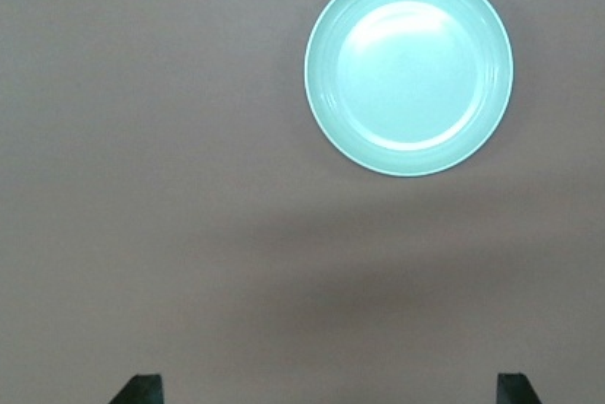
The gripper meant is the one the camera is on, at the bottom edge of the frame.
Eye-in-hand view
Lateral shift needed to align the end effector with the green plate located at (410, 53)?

5 cm right.

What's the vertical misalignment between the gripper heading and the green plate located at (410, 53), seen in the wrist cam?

A correction of 14 cm up.

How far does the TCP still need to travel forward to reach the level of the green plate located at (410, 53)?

40 cm along the approach axis.

